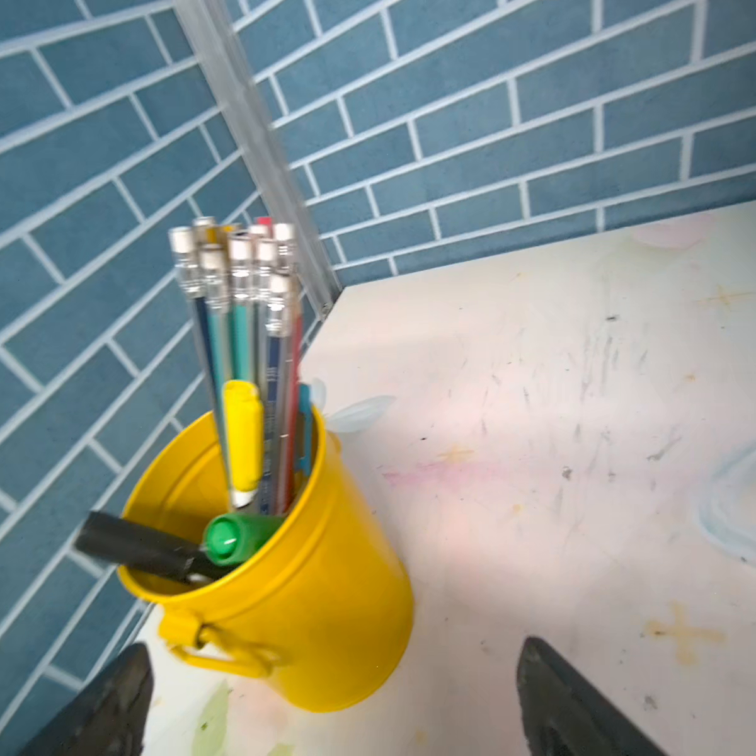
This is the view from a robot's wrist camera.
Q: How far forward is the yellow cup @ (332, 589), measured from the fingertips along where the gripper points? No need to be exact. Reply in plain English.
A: Looking down the gripper's axis, the fingertips are behind the yellow cup @ (332, 589) by 5 cm.
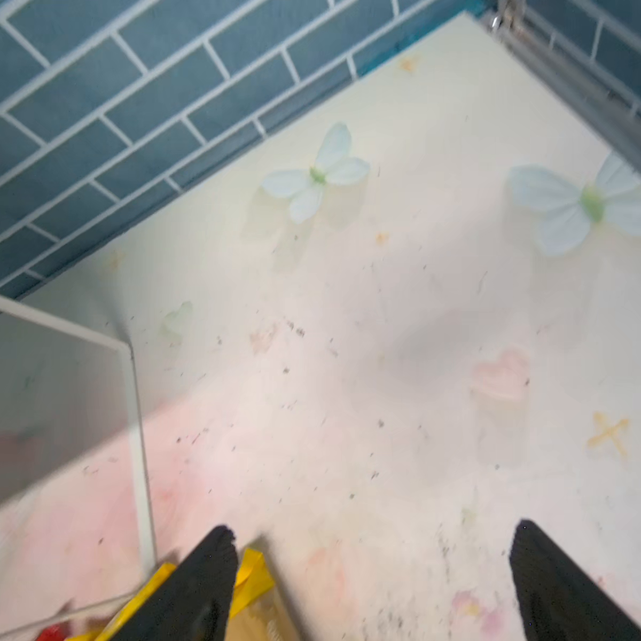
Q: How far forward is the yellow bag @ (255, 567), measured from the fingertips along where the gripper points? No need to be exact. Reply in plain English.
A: Looking down the gripper's axis, the fingertips are behind the yellow bag @ (255, 567) by 8 cm.
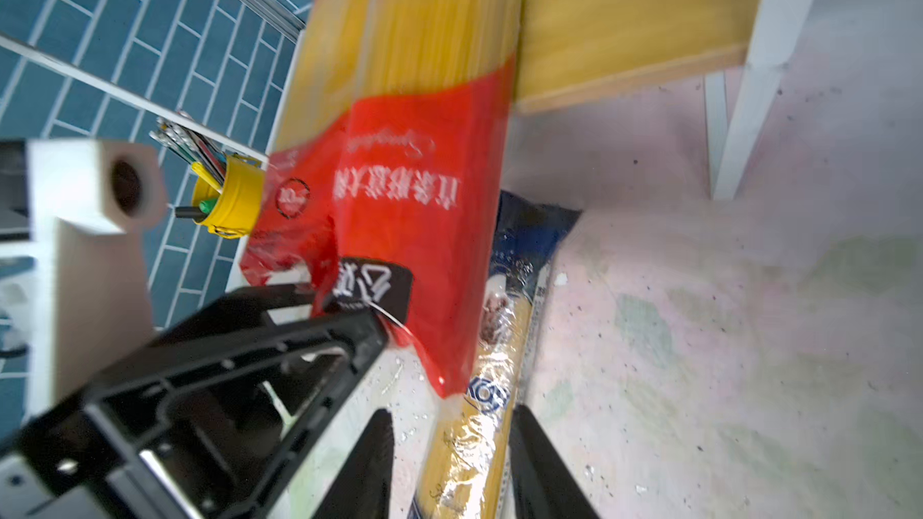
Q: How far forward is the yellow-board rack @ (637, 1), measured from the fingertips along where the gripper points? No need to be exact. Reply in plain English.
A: Looking down the gripper's axis, the fingertips are behind the yellow-board rack @ (637, 1) by 11 cm.
